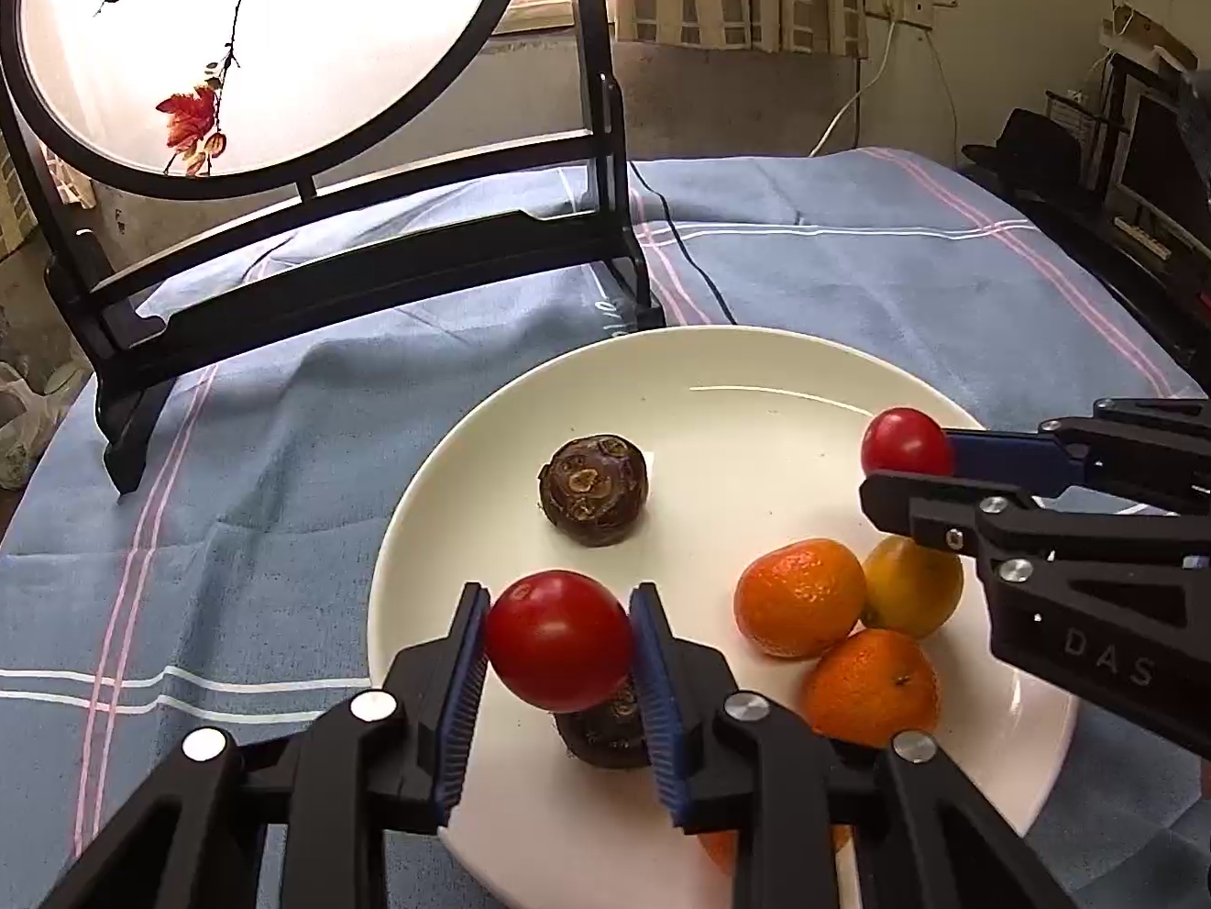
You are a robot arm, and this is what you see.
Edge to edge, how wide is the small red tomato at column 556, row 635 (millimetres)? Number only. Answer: 29
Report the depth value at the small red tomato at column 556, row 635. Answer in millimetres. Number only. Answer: 101
